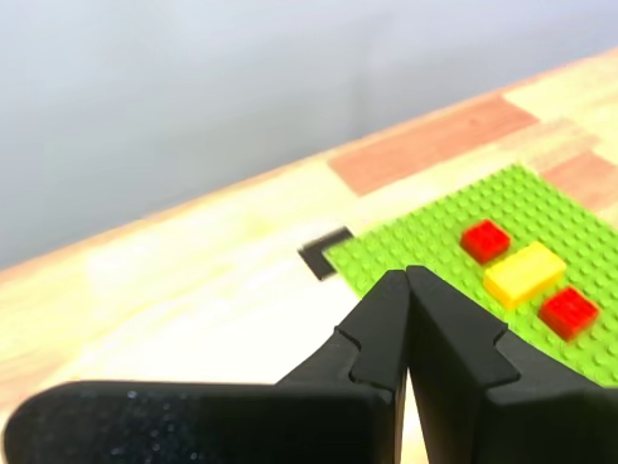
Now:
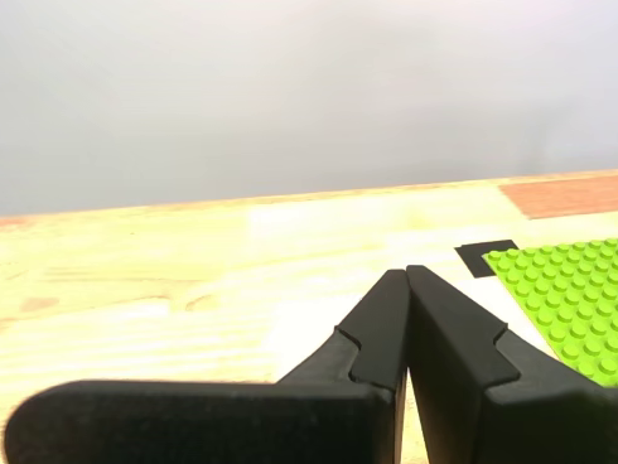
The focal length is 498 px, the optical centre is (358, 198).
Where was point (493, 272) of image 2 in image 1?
[335, 271]
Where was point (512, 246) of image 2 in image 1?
[348, 234]
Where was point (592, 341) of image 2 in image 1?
hidden
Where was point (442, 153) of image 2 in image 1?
[271, 89]
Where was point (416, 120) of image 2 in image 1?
[237, 63]
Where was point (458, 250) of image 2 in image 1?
[301, 252]
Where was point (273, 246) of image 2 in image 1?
[122, 299]
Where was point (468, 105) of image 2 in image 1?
[286, 37]
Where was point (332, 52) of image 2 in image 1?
[124, 9]
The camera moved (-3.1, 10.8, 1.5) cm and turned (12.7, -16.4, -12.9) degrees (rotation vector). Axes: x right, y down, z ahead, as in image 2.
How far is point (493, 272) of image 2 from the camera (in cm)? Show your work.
Match in image 1: (335, 271)
Lens distortion: small
With the camera's turn undone = (335, 271) rotated by (-12.7, 16.4, 12.9) degrees = (452, 402)
Parallax in y = 402 - 272 = 130 px
Pixels from centre = 402 - 198 = 204 px
Depth = (focal length × move down - pixels from centre × move ahead) / parallax = (498 × 10.8 - 204 × 1.5) / 130 = (5378.4 - 306) / 130 = 5072.4 / 130 = 39.0 cm
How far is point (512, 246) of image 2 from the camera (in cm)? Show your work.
Match in image 1: (348, 234)
Lens distortion: small
With the camera's turn undone = (348, 234) rotated by (-12.7, 16.4, 12.9) degrees = (474, 365)
Parallax in y = 365 - 246 = 119 px
Pixels from centre = 365 - 198 = 167 px
Depth = (focal length × move down - pixels from centre × move ahead) / parallax = (498 × 10.8 - 167 × 1.5) / 119 = (5378.4 - 250.5) / 119 = 5127.9 / 119 = 43.1 cm
